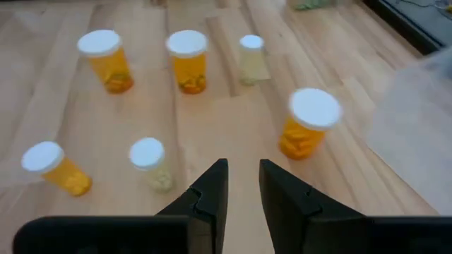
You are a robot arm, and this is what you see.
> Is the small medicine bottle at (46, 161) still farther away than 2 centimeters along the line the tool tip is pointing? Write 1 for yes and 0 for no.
1
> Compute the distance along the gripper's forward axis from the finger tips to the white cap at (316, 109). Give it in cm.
Estimated 9.9 centimeters.
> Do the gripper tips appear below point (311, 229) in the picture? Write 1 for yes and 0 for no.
0.
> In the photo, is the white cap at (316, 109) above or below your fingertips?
The white cap at (316, 109) appears above the fingertips in the photo.
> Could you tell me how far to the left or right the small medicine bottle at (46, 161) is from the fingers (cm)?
Best guess: 14.8 centimeters left.
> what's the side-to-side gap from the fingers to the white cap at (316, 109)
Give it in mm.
69 millimeters right, approximately.
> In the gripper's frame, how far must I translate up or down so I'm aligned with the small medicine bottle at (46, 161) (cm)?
The gripper should go 2.9 centimeters down.
